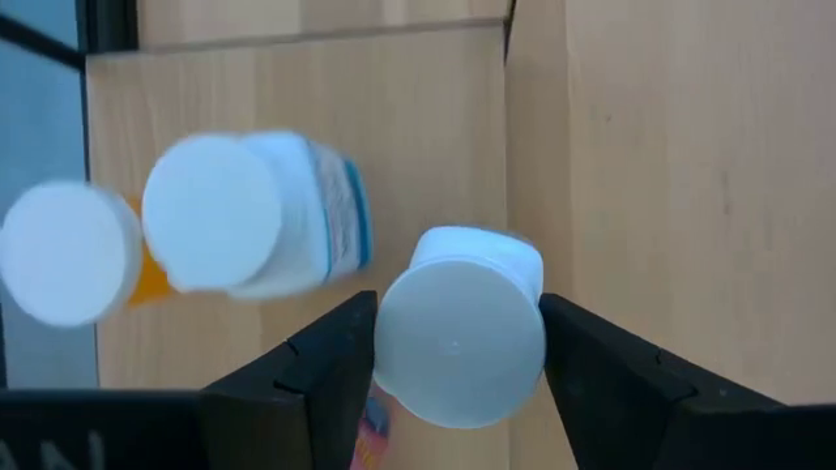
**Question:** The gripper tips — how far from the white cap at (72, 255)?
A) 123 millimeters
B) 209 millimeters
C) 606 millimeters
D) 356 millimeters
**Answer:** A

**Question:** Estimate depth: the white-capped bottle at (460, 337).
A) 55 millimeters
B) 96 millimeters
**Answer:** B

